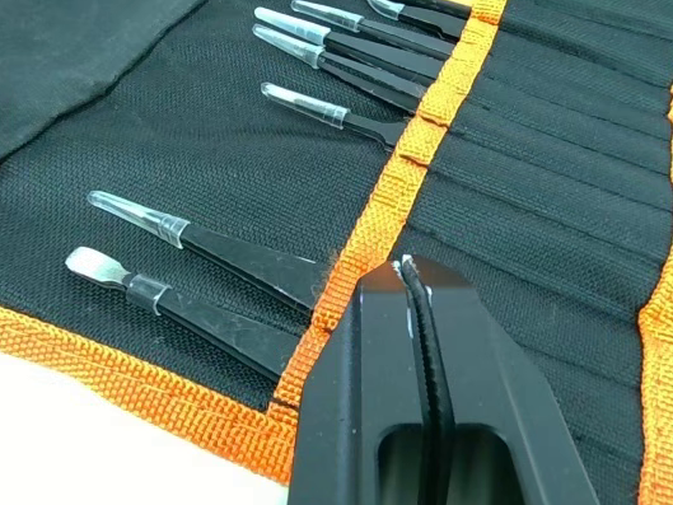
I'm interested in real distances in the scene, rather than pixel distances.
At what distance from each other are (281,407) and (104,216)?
0.200ft

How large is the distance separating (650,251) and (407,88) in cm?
7.4

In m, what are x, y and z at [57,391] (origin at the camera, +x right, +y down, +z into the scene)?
(-0.053, 0.026, 0.098)

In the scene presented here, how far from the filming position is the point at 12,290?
0.10 metres

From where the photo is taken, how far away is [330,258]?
4.45 inches

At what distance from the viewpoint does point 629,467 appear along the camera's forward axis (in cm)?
8.9

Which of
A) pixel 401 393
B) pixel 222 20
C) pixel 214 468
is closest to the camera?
pixel 401 393

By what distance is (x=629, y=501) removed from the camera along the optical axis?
86 millimetres

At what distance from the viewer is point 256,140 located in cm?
13.1

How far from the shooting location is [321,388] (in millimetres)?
65

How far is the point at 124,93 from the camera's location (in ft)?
0.45

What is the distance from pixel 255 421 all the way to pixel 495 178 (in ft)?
0.26

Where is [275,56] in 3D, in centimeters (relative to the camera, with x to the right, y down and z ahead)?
(-1.8, -5.8, 14.7)

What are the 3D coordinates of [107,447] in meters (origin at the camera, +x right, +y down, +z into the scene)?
(-0.042, 0.036, 0.093)

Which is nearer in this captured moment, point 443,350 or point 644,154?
point 443,350

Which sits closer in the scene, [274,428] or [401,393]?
[401,393]

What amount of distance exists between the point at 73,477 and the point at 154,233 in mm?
51

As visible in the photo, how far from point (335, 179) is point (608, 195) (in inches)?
2.67

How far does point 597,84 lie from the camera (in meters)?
0.15

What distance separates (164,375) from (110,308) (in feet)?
0.07

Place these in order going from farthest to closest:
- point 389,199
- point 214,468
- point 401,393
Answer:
point 389,199 > point 214,468 > point 401,393

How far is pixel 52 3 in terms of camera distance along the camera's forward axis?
15.4 cm

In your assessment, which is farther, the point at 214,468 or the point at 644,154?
the point at 644,154
